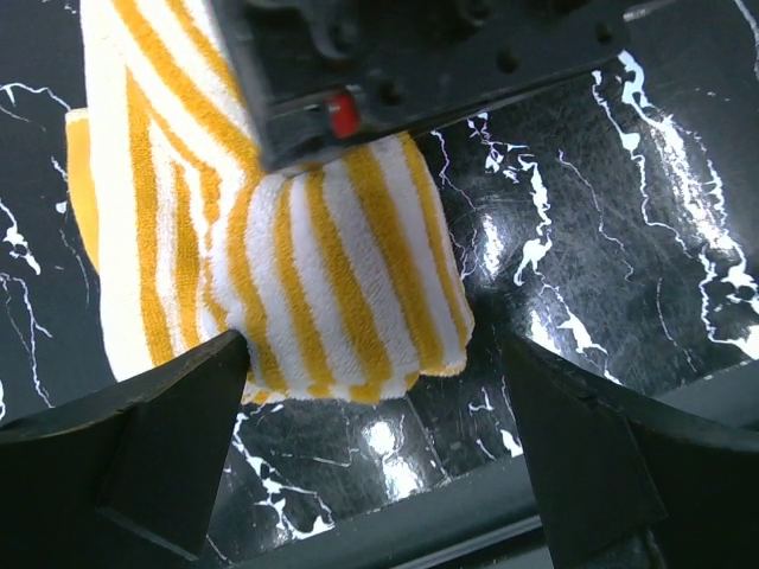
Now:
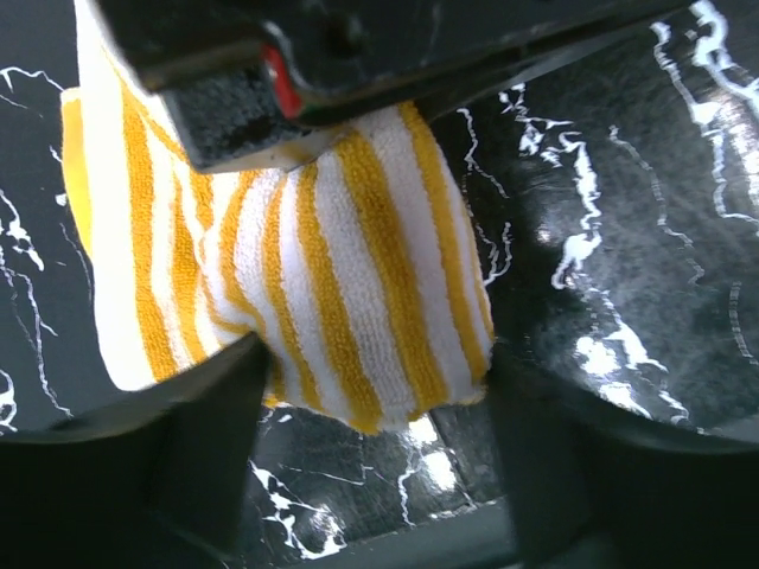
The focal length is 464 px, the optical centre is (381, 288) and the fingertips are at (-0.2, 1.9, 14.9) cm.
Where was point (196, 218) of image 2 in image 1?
[202, 216]
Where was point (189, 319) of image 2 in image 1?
[189, 316]
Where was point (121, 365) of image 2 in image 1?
[124, 362]
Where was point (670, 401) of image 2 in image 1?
[611, 378]
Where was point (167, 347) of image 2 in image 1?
[168, 344]
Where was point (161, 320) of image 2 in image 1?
[164, 318]
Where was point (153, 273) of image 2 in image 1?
[157, 275]
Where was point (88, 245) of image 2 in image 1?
[94, 252]
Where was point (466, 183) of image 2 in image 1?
[440, 195]
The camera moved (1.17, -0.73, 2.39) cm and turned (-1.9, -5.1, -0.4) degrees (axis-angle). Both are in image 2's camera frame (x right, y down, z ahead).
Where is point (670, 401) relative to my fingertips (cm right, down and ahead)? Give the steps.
Same point in image 1: (611, 378)
Lens distortion: small
Without the rotation = (611, 378) rotated by (1.9, 5.1, 0.4) degrees = (663, 368)
Disparity in y = 368 - 401 = -33 px
Pixels from centre = 368 - 288 = 80 px
Depth = (focal length × move down - pixels from centre × move ahead) / disparity = (464 × (-0.73) - 80 × 2.39) / (-33) = (-338.72 - 191.2) / (-33) = -529.92 / (-33) = 16.1 cm
Right of the camera ≈ 10.2 cm
Down from the camera ≈ 4.0 cm
From the fingertips = (right, down, depth) - fingertips = (10.2, 4.0, 16.1) - (-0.2, 1.9, 14.9) = (10.4, 2.1, 1.2) cm
Between the fingers? no
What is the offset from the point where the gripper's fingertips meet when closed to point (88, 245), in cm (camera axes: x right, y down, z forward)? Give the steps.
Same point in image 1: (94, 252)
Lens distortion: small
Without the rotation = (94, 252) rotated by (1.9, 5.1, 0.4) degrees = (148, 237)
Disparity in x = 148 - 88 = 60 px
Pixels from centre = 148 - 381 = -233 px
Depth = (focal length × move right - pixels from centre × move ahead) / disparity = (464 × 1.17 - (-233) × 2.39) / 60 = (542.88 - (-556.87)) / 60 = 1099.75 / 60 = 18.3 cm
Right of the camera = (x - centre x) × depth / focal length = (88 - 381) × 18.3 / 464 = -11.6 cm
Down from the camera = (y - centre y) × depth / focal length = (245 - 288) × 18.3 / 464 = -1.7 cm
From the fingertips = (right, down, depth) - fingertips = (-11.6, -1.7, 18.3) - (-0.2, 1.9, 14.9) = (-11.4, -3.6, 3.4) cm
Between the fingers? no
